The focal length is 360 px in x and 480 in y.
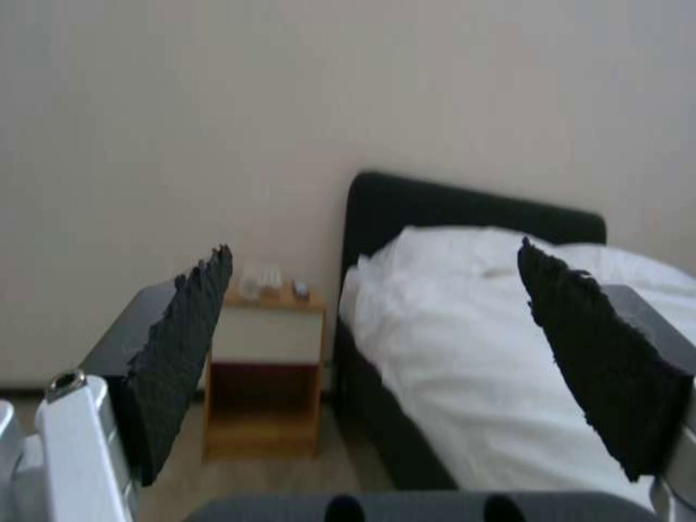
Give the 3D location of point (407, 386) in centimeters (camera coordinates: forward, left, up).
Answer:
(84.8, -14.2, -22.5)

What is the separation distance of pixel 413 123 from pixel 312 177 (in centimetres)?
50.8

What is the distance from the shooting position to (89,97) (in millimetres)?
1301

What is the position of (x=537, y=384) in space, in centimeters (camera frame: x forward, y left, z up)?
(56.4, -30.5, -14.8)

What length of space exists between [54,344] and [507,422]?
161.2 centimetres

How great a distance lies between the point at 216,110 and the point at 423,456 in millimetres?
1213

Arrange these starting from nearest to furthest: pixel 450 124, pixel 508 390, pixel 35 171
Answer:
pixel 508 390 < pixel 35 171 < pixel 450 124

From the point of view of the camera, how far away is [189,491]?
111.3 centimetres

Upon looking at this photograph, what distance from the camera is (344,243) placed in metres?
1.589

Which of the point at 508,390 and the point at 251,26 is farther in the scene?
the point at 251,26

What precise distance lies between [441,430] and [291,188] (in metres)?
1.044

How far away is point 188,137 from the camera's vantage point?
1401mm

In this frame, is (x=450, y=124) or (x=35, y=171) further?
(x=450, y=124)

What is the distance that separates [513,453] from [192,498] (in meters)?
0.975

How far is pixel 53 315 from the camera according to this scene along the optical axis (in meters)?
1.356

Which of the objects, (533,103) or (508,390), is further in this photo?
(533,103)

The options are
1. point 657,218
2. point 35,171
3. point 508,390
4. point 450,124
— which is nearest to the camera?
point 508,390

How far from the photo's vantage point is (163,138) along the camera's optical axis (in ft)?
4.523

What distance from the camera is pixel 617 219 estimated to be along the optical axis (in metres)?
2.036

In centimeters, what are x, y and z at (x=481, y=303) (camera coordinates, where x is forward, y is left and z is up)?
(98.7, -37.3, -8.8)

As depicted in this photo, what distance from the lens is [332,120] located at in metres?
1.535

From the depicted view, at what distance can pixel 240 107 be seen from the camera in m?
1.434

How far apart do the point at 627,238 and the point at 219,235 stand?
2.270 m
